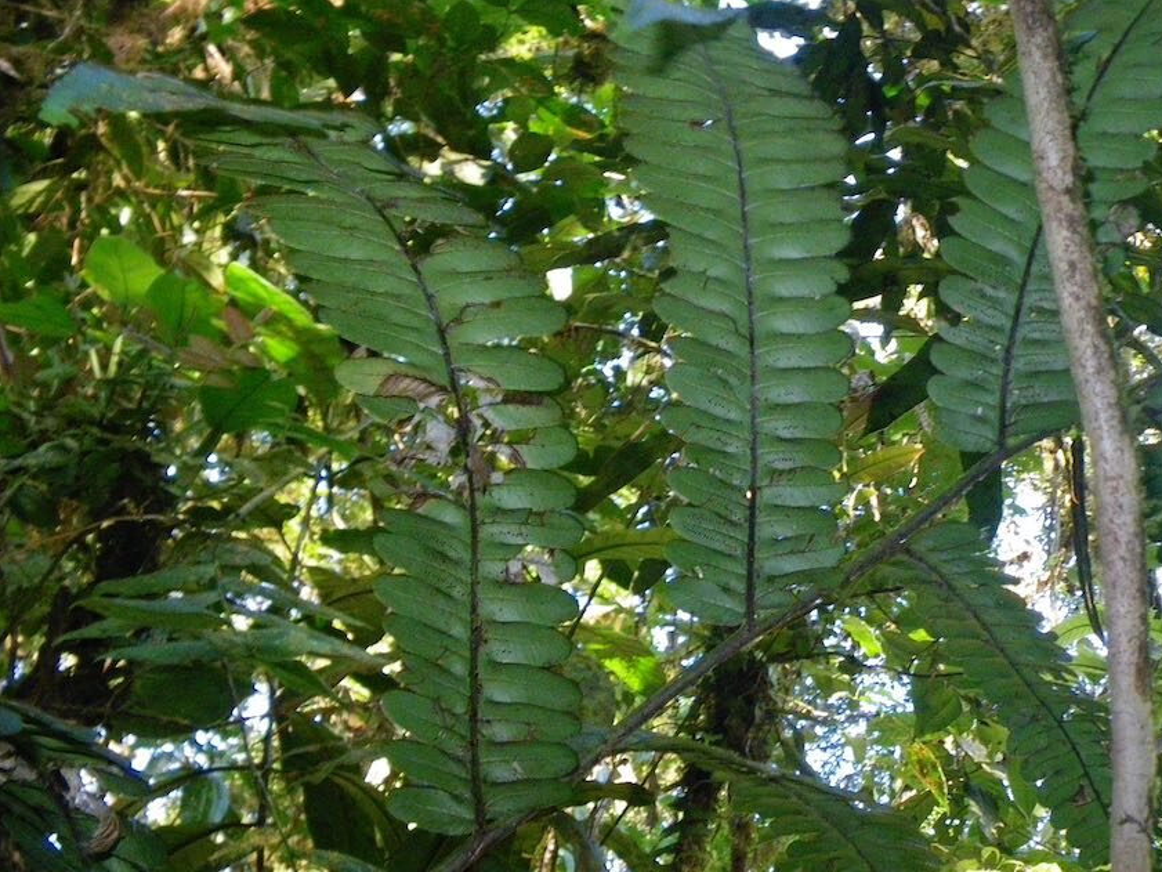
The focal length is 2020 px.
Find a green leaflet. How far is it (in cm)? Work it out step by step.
Pixel: (470, 422)
Opposite edges: (321, 119), (550, 803)
Size in pixels = sqrt((550 - 321)^2 + (803 - 119)^2) = 721 px
Actual size: about 46.0 cm
Distance from the camera = focal length * actual size / size in pixels = 2020 * 46.0 / 721 = 128.9 cm
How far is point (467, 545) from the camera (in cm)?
128.7
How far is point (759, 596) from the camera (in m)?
1.35
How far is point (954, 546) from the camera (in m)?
1.39
